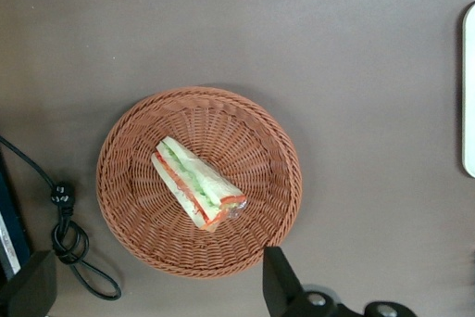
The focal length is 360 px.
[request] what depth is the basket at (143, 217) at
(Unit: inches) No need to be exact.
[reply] 22 inches
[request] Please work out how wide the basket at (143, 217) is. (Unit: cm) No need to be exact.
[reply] 29 centimeters
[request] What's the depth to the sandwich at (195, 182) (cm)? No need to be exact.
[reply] 46 centimeters
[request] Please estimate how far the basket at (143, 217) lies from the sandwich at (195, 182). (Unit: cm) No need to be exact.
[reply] 15 centimeters
